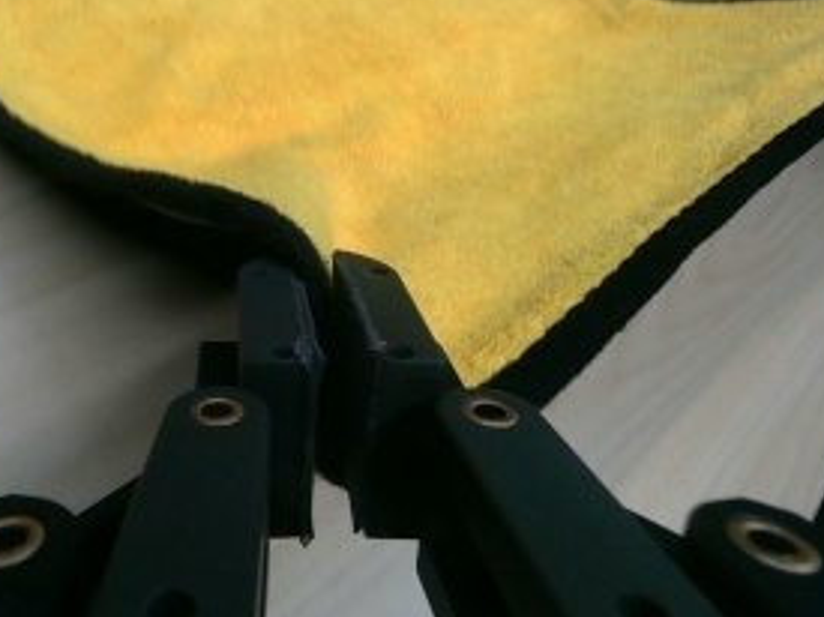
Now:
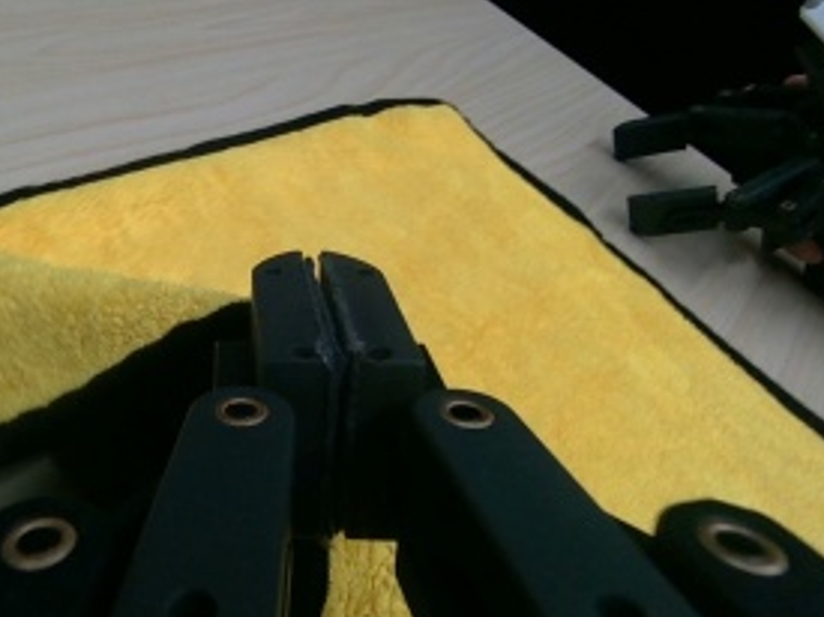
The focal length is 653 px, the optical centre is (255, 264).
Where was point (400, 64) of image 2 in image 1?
out of view
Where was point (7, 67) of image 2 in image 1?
out of view
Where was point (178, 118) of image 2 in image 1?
out of view
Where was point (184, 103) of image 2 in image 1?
out of view
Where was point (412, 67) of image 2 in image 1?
out of view
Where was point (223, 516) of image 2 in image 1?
on the gripper
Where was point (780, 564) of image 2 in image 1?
on the gripper
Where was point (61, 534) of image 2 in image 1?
on the gripper
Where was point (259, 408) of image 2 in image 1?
on the gripper
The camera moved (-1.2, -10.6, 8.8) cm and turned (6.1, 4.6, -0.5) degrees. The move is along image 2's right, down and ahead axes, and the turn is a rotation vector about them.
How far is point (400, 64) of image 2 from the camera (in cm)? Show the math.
Match in image 1: out of view, so can't triangulate
Depth by eye ≈ 40.4 cm
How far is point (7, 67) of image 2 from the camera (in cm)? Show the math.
Match in image 1: out of view, so can't triangulate
Depth by eye ≈ 27.2 cm
